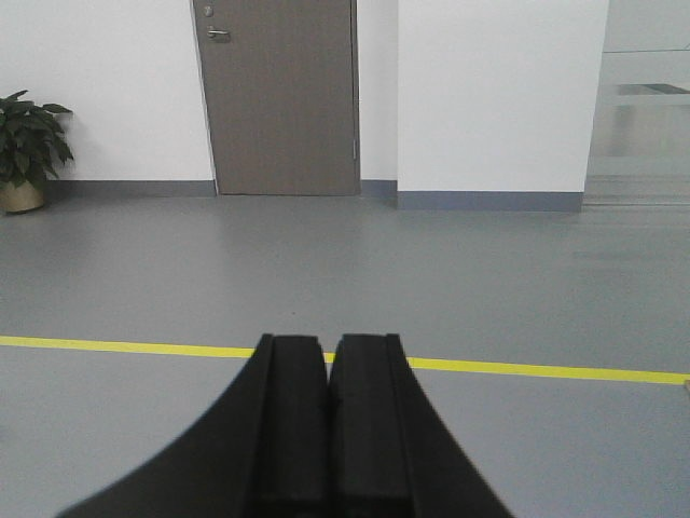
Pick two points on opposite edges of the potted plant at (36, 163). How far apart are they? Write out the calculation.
Real span ≈ 59.7 cm
Edge pixels: (36, 106), (36, 207)
Span in pixels = 207 - 106 = 101 px
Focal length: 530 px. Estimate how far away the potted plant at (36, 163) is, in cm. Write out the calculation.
Depth = focal length * real span / span in pixels = 530 * 59.7 / 101 = 313.3 cm
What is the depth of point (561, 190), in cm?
278.2
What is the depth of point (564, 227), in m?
2.599
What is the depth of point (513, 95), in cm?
264.4
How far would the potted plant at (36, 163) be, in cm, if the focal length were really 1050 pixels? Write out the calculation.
Depth = focal length * real span / span in pixels = 1050 * 59.7 / 101 = 620.6 cm
